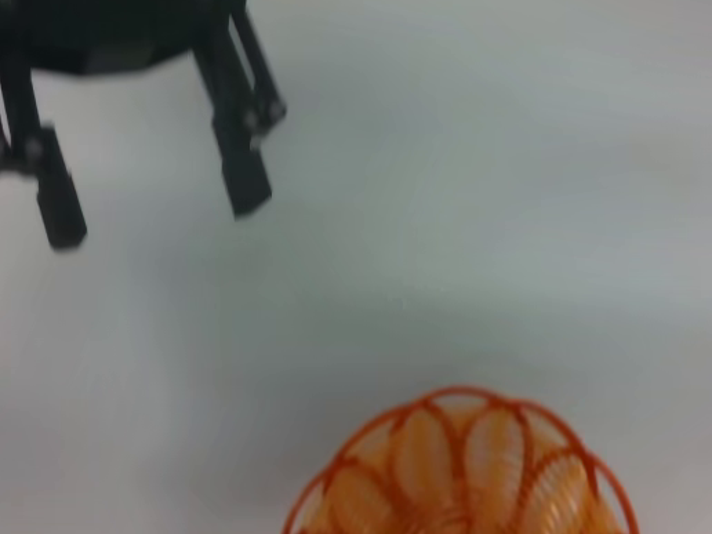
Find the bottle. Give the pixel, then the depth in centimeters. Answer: Bottle not found
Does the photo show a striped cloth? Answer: No
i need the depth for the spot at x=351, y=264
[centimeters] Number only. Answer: 39.9
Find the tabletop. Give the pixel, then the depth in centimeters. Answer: x=544, y=163, 43.8 centimeters
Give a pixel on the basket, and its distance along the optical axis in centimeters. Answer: x=462, y=494, 31.9 centimeters
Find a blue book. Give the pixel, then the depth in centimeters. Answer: No blue book in view
